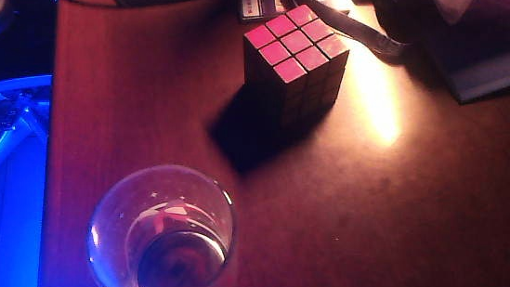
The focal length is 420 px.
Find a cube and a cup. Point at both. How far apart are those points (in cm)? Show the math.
Cube: pixel (294, 56), depth ≈ 31.0 cm
Cup: pixel (162, 237), depth ≈ 29.6 cm
Offset across the image ≈ 16.2 cm
Depth offset = 31.0 − 29.6 = 1.4 cm
Distance = √(offset across the image² + depth offset²) = √(16.2² + 1.4²) = 16.3 cm
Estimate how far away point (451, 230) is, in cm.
30.3
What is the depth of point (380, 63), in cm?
37.3
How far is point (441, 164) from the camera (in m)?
0.326
